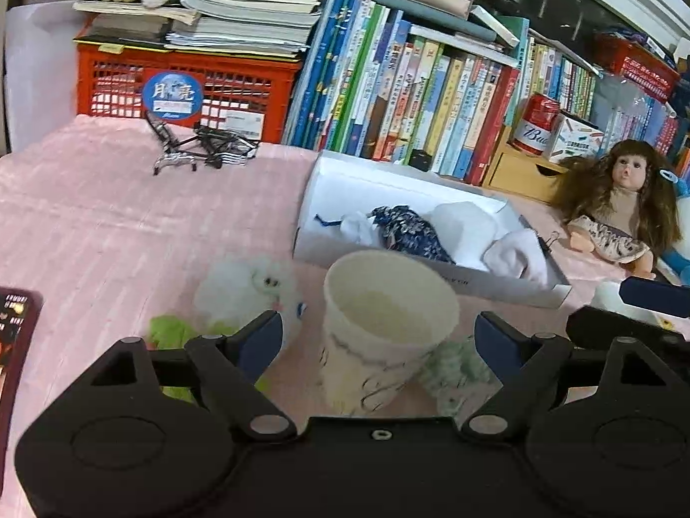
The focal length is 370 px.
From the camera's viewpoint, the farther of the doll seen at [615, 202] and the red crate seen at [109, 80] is the doll.
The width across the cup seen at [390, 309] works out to 65 mm.
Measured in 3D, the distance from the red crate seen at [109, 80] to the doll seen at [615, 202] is 873 mm.
